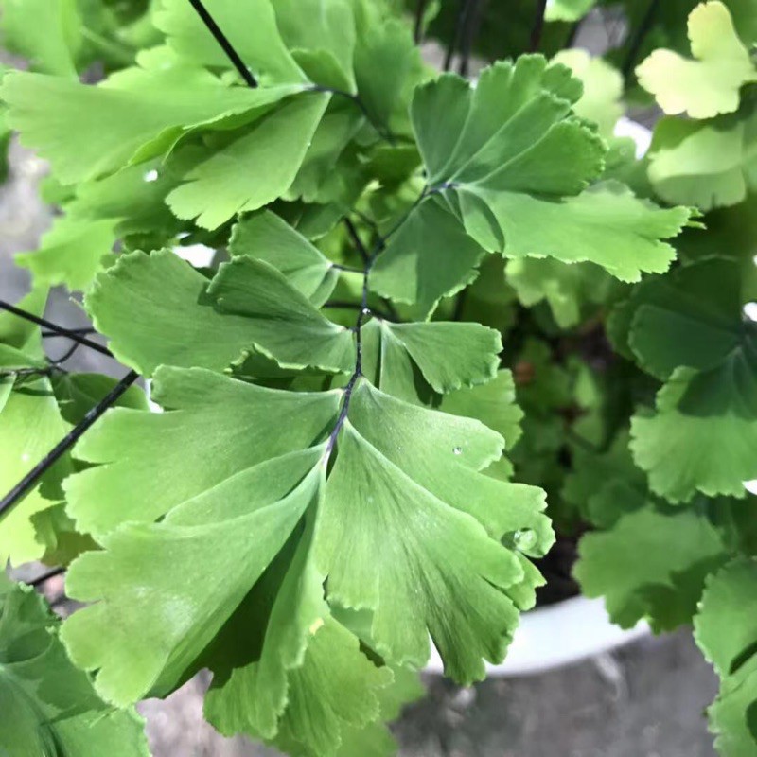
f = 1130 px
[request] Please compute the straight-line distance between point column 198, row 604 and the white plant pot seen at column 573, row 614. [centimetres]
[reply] I get 14.2 cm.
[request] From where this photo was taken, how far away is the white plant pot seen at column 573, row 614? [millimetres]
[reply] About 310 mm.
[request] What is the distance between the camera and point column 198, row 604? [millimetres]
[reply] Roughly 200 mm from the viewpoint.
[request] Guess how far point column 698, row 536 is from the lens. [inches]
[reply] Depth: 11.1 in.
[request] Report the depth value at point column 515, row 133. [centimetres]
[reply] 22.8 cm, roughly.
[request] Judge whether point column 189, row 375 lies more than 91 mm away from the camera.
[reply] Yes
